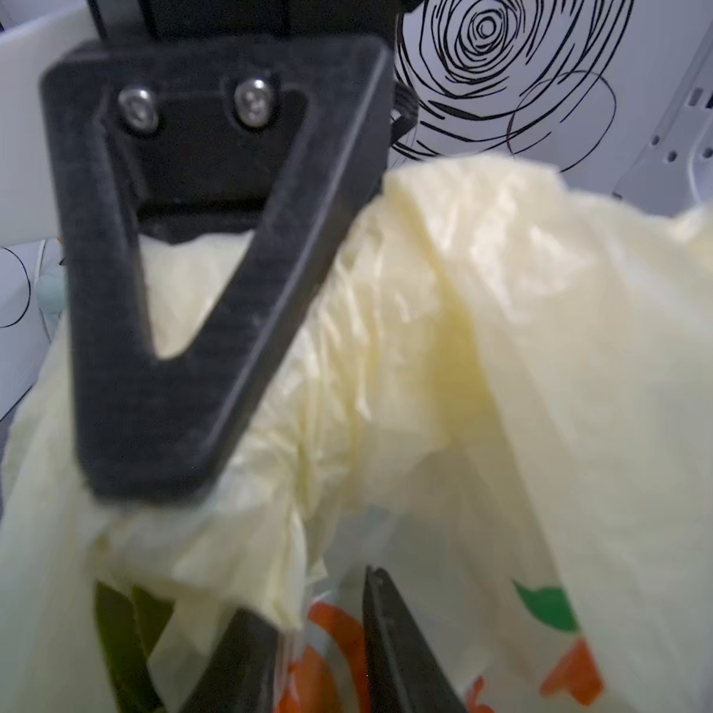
[request] How far sideways, vertically and forward or back is the pale-yellow plastic bag located at <483, 308> from the tool tip?
[reply] right: 2.4 centimeters, up: 6.8 centimeters and back: 0.7 centimeters
